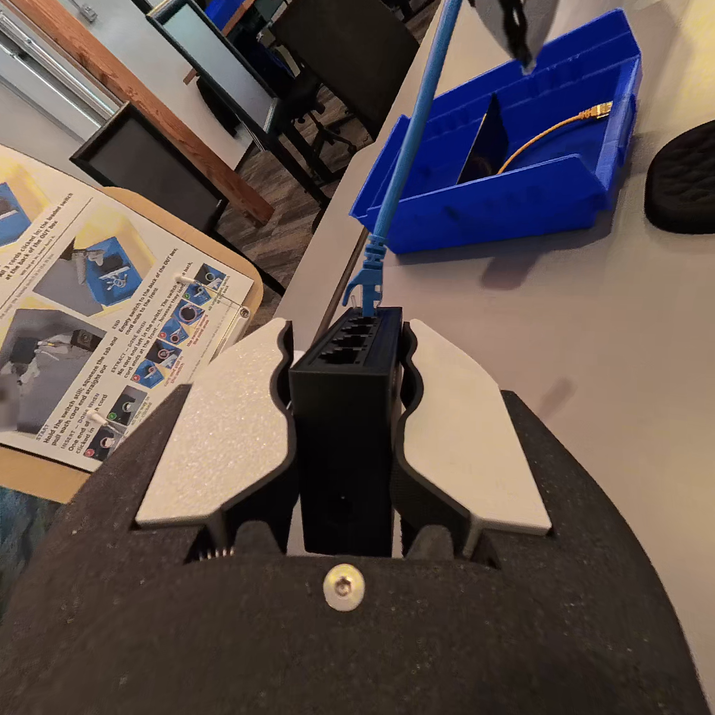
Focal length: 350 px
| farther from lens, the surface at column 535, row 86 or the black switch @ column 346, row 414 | surface at column 535, row 86 |
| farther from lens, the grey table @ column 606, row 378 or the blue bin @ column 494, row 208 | blue bin |
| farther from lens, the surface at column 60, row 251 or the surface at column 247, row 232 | surface at column 247, row 232 |
